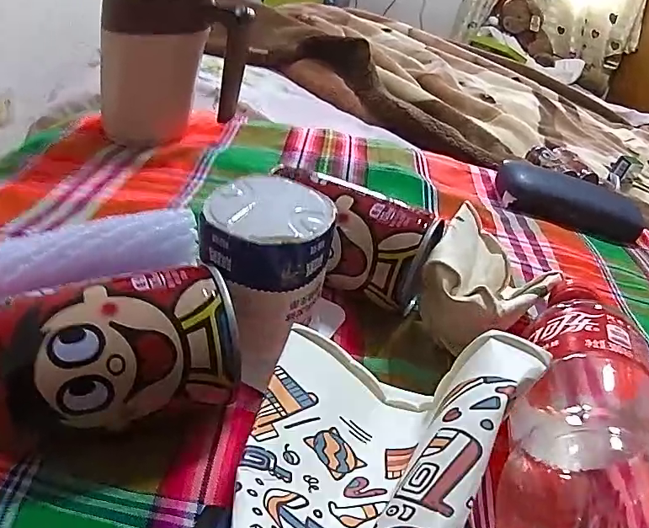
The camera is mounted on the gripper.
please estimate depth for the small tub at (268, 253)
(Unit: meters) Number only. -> 0.168
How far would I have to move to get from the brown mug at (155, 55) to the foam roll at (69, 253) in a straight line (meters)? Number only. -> 0.203
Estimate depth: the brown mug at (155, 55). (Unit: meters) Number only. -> 0.336
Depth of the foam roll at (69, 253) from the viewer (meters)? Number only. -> 0.195
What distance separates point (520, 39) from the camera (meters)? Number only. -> 2.276
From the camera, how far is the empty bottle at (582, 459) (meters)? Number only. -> 0.125
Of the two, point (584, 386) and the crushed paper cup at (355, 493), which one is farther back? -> point (584, 386)
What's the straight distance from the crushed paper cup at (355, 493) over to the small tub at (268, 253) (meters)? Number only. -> 0.088
